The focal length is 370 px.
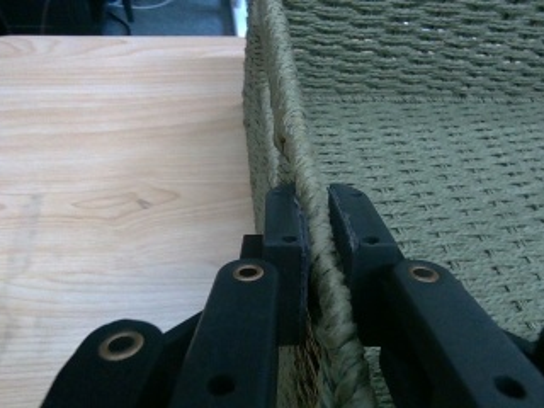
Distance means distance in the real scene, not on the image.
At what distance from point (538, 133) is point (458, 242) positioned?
0.14 metres

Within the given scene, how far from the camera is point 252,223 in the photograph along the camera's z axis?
22.2 centimetres

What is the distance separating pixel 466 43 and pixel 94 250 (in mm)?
288

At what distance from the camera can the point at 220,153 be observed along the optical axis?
0.846 feet

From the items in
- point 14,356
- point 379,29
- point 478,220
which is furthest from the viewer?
point 379,29

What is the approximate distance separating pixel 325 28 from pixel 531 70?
0.18m

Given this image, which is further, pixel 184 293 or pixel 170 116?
pixel 170 116

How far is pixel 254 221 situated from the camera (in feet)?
0.73

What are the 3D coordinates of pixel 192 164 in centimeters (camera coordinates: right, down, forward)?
(-5.3, -2.7, 25.0)

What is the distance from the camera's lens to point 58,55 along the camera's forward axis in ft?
1.04

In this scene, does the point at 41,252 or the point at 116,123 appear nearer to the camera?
the point at 41,252

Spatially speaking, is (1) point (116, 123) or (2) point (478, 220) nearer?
(2) point (478, 220)

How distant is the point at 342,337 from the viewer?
72 millimetres

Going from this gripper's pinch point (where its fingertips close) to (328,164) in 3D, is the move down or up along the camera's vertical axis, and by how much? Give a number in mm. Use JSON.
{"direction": "up", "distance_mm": 34}

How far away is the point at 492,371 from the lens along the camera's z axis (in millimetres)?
49

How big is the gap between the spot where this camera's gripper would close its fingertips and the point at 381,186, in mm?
141

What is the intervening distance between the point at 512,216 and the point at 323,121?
141 millimetres

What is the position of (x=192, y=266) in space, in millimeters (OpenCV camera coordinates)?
(-43, 34, 202)

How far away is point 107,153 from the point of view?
250 millimetres

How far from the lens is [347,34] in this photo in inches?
10.02

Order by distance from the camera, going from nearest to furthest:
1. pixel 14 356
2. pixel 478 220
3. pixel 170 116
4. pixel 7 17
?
pixel 14 356
pixel 478 220
pixel 170 116
pixel 7 17

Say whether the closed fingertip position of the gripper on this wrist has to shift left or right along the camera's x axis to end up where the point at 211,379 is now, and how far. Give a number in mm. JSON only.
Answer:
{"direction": "left", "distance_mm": 20}

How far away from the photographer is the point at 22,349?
0.17 meters

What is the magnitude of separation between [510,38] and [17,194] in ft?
1.16

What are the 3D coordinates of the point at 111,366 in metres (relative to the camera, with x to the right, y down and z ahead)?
(-0.023, 0.024, 0.054)

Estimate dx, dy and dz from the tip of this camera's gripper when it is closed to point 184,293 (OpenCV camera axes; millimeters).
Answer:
(-57, 39, 78)
